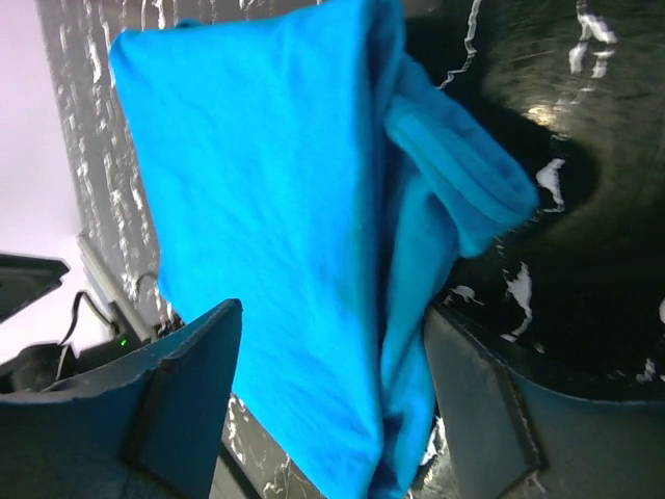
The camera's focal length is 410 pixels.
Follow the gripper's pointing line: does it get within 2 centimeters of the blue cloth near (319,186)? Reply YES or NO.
NO
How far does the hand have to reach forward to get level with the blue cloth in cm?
Approximately 2.4 centimeters
